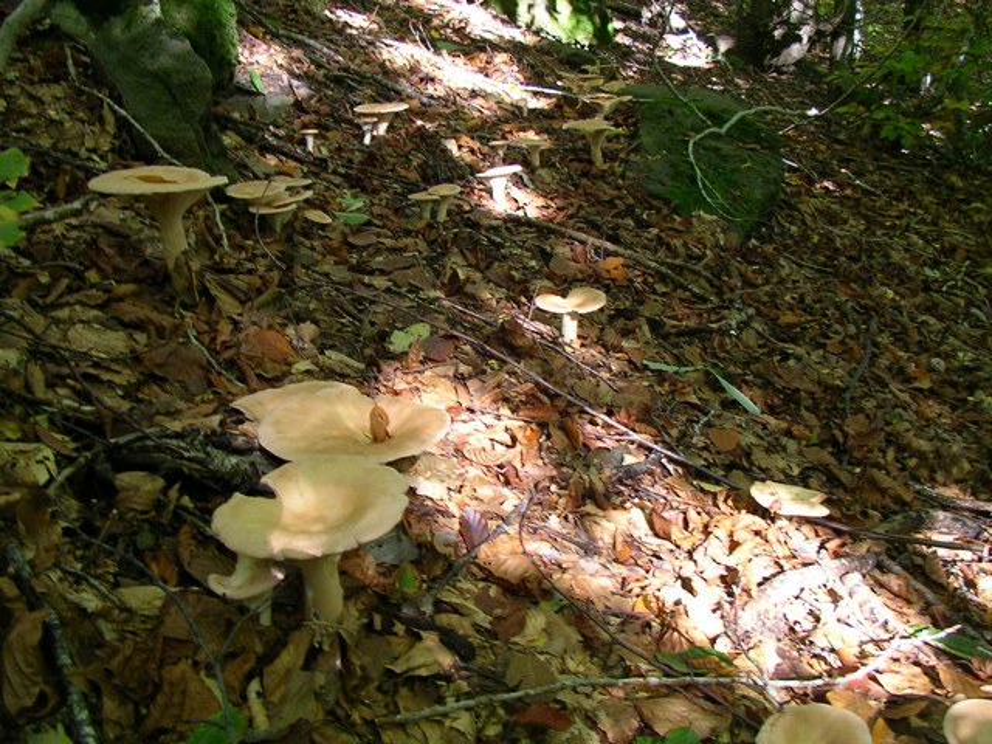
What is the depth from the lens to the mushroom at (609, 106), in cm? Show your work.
Opposite edges: (582, 99), (631, 99)
Real size across the view: about 12.8 cm
Size in the image = 631 - 582 = 49 px
Focal length: about 1090 px
Distance from the camera = focal length * real size / size in the image = 1090 * 12.8 / 49 = 284.7 cm
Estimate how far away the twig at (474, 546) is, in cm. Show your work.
Opposite edges: (419, 606), (530, 495)
Real size across the view: about 17.3 cm
Size in the image = sqrt((530 - 419)^2 + (606 - 495)^2) = 157 px
Distance from the camera = focal length * real size / size in the image = 1090 * 17.3 / 157 = 120.1 cm
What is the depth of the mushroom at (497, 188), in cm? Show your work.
Opposite edges: (501, 165), (501, 212)
Real size across the view: about 10.3 cm
Size in the image = 212 - 165 = 47 px
Distance from the camera = focal length * real size / size in the image = 1090 * 10.3 / 47 = 238.9 cm
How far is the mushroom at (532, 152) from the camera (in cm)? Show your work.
Opposite edges: (509, 139), (539, 167)
Real size across the view: about 10.3 cm
Size in the image = sqrt((539 - 509)^2 + (167 - 139)^2) = 41 px
Distance from the camera = focal length * real size / size in the image = 1090 * 10.3 / 41 = 273.8 cm
